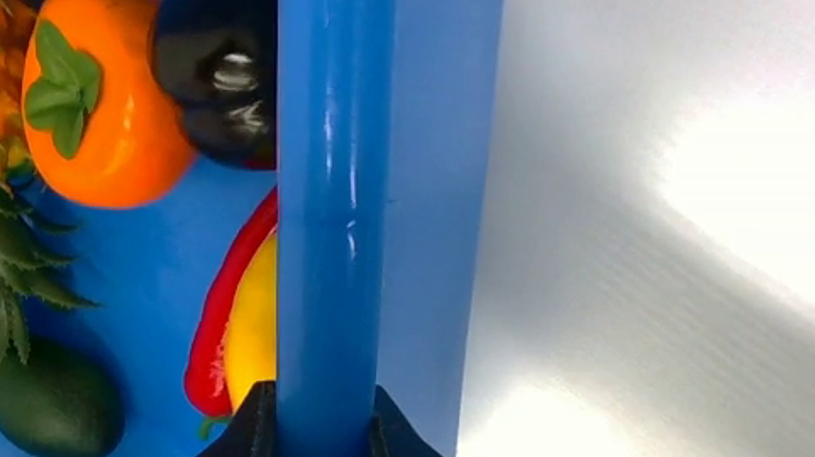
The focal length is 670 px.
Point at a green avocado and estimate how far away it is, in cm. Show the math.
Location: (55, 405)
Edge pixels: (17, 445), (63, 346)
Span in pixels = sqrt((63 - 17)^2 + (445 - 346)^2) = 109 px
Real span: about 5.7 cm
Depth = focal length * real span / span in pixels = 670 * 5.7 / 109 = 35.0 cm
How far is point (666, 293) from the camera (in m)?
0.277
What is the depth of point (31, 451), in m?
0.348
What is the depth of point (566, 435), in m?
0.312
